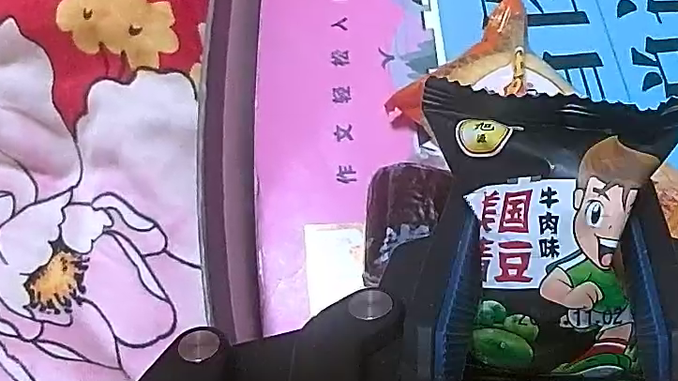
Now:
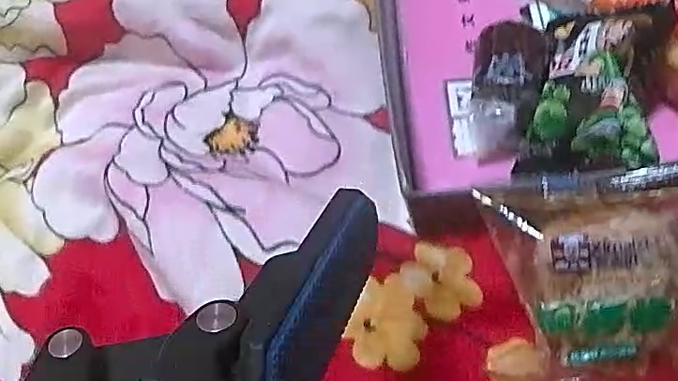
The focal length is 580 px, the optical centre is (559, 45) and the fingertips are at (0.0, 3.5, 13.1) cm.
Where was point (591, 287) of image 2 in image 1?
out of view
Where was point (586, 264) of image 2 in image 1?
out of view
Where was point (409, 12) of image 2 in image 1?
[266, 117]
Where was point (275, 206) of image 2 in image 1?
out of view
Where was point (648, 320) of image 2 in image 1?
out of view
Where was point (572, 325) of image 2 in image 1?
out of view
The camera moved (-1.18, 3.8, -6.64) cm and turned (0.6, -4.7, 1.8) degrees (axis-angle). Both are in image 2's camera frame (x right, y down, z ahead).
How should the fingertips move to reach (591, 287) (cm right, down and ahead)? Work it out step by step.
Match in image 1: out of view, so can't triangulate
Depth by eye ≈ 14.0 cm
Right of the camera ≈ 0.8 cm
Down from the camera ≈ 6.2 cm
From the fingertips = (right, down, depth) - fingertips = (0.8, 6.2, 14.0) - (0.0, 3.5, 13.1) = (0.8, 2.7, 0.9) cm
Between the fingers? no
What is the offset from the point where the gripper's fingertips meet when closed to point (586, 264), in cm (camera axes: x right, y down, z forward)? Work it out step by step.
Match in image 1: out of view, so can't triangulate
Depth by eye ≈ 14.1 cm
Right of the camera ≈ 0.7 cm
Down from the camera ≈ 5.6 cm
From the fingertips = (right, down, depth) - fingertips = (0.7, 5.6, 14.1) - (0.0, 3.5, 13.1) = (0.7, 2.1, 1.0) cm
Between the fingers? no
